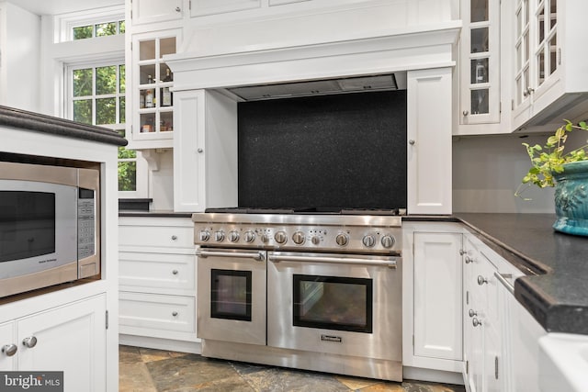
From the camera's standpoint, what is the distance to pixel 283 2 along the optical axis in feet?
8.66

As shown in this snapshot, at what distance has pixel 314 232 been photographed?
7.45 feet

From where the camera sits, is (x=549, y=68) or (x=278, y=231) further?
(x=278, y=231)

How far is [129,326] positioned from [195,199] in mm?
994

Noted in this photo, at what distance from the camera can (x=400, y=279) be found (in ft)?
7.13

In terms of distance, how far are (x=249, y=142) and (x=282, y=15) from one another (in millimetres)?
953

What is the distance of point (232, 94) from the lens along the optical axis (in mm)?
2859

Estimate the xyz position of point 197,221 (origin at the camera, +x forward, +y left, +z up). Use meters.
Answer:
(2.52, 0.62, -0.16)

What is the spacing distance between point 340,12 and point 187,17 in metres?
1.15

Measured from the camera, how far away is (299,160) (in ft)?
9.73

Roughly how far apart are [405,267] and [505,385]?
3.91 ft

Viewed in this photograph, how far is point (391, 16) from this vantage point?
95.7 inches

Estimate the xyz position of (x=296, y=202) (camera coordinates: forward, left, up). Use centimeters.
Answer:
(297, -2, -5)

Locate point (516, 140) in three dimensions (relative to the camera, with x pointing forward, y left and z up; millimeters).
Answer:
(2594, -1471, 370)

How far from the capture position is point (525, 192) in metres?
2.56

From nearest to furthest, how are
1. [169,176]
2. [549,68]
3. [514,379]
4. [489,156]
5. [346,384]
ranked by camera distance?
[514,379]
[549,68]
[346,384]
[489,156]
[169,176]

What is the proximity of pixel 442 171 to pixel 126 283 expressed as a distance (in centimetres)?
219

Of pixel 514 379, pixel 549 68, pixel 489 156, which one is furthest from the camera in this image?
pixel 489 156

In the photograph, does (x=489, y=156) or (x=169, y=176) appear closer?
(x=489, y=156)

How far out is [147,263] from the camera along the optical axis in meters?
2.67

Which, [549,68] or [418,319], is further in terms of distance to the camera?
[418,319]

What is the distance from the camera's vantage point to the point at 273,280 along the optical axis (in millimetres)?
2357

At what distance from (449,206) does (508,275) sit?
1.28 m
